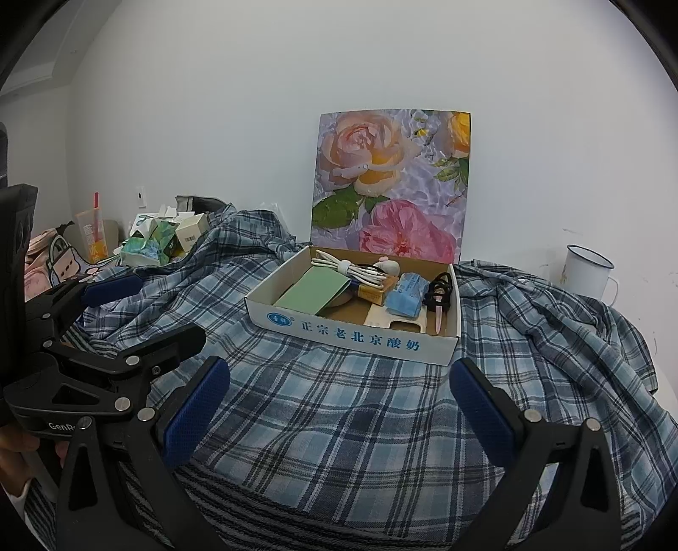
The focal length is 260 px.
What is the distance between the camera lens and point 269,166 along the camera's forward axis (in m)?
0.552

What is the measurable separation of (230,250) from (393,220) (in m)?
0.311

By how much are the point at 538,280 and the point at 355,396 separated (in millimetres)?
358

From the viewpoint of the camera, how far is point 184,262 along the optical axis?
0.427m

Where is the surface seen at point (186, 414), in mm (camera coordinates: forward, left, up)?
(66, 49, -43)

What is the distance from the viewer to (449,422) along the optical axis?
17.3cm

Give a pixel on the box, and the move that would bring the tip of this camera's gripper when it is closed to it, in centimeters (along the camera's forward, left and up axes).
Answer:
(360, 334), offset (12.1, -2.1, -1.4)

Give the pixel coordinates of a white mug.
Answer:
(586, 273)

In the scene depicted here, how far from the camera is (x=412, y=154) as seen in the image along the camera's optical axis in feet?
1.306

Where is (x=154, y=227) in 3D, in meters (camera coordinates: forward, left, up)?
(0.423, 0.373, 0.111)

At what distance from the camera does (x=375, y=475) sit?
0.143 metres

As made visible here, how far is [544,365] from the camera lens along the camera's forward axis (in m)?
0.215

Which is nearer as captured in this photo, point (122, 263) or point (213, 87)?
point (122, 263)

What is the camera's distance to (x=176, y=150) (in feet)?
2.097

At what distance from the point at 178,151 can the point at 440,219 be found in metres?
0.786

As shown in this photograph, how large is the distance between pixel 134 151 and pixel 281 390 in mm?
1141

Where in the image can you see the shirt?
(339,424)

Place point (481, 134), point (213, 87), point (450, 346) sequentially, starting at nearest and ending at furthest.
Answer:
point (450, 346) < point (481, 134) < point (213, 87)

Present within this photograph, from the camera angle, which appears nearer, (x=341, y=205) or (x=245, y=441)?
(x=245, y=441)

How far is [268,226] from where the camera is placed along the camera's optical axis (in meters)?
0.540
